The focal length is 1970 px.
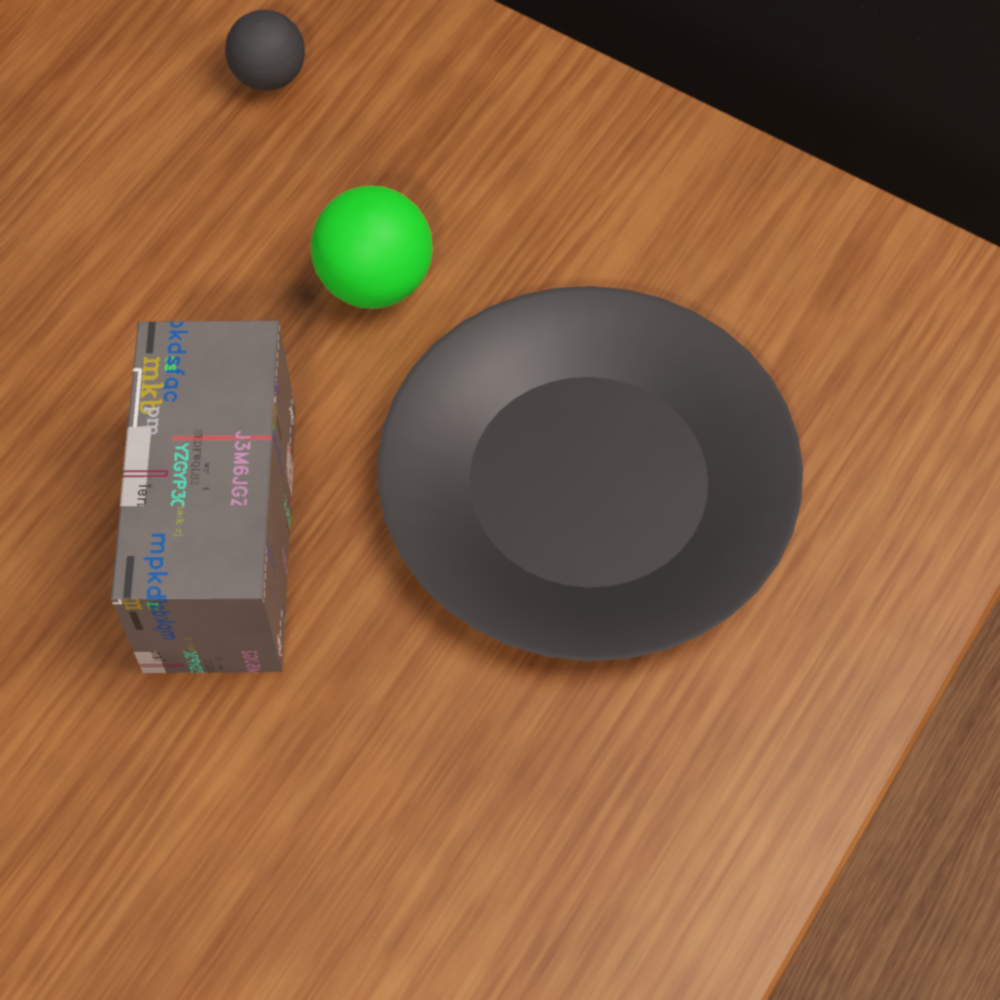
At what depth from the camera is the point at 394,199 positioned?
903 millimetres

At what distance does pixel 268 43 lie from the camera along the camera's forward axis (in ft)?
3.17

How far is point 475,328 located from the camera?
0.91 m

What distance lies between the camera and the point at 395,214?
0.90 m

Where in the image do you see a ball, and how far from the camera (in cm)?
(371, 247), 89.2 cm

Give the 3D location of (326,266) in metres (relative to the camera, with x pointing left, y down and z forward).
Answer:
(0.079, -0.107, 0.903)

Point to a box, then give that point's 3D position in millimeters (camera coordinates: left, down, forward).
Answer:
(206, 498), at (120, -1, 804)

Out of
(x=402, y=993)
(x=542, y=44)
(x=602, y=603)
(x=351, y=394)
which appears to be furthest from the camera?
(x=542, y=44)

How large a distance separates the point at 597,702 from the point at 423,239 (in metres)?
0.23

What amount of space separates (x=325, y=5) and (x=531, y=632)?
37.7 centimetres

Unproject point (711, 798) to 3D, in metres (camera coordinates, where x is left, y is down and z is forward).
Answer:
(-0.088, 0.125, 0.825)

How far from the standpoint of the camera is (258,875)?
0.81m

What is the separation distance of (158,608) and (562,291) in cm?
25.3

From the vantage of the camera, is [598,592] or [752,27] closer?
[598,592]

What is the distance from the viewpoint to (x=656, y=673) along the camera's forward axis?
85.1 cm

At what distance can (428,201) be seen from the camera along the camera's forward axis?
0.97m

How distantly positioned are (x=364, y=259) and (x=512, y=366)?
84 millimetres

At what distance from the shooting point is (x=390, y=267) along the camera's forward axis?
896mm

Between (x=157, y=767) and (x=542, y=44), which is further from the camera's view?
(x=542, y=44)
